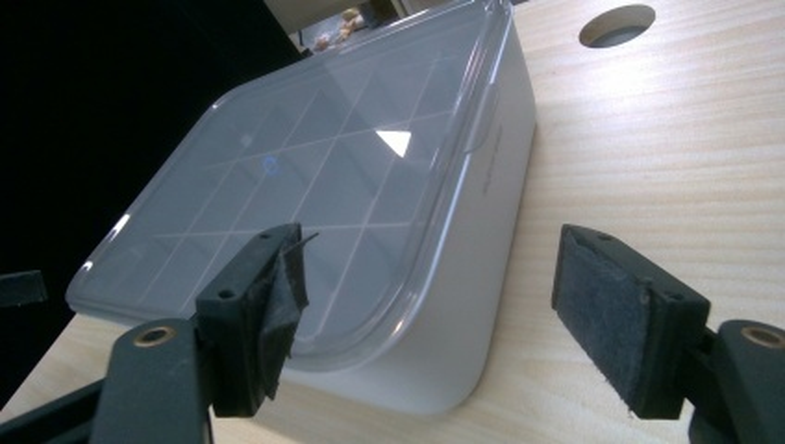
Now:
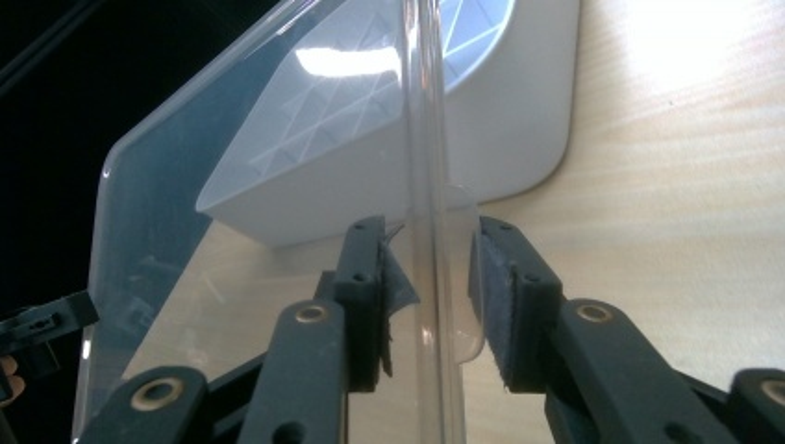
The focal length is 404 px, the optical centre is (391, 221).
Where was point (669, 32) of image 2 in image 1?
hidden
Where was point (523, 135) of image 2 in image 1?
[430, 382]
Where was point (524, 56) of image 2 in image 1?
[442, 314]
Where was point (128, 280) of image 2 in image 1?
out of view
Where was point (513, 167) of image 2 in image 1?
[418, 400]
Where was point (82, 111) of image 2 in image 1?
out of view
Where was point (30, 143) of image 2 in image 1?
out of view
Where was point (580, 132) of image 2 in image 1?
[498, 351]
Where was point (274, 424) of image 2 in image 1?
on the gripper
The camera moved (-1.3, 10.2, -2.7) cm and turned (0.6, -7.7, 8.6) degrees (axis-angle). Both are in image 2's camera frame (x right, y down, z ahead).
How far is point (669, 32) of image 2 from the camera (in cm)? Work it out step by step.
Match in image 1: hidden, so can't triangulate
Estimated depth ≈ 20.7 cm
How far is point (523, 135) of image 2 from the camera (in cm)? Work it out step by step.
Match in image 1: (430, 382)
Lens distortion: small
With the camera's turn undone = (430, 382) rotated by (-0.6, 7.7, -8.6) degrees = (511, 379)
Shift in y = 379 - 135 = 244 px
Pixels from centre = 379 - 221 = 158 px
Depth = (focal length * move down - pixels from centre * move ahead) / shift = (404 * 10.2 - 158 * (-2.7)) / 244 = (4120.8 - (-426.6)) / 244 = 4547.4 / 244 = 18.6 cm
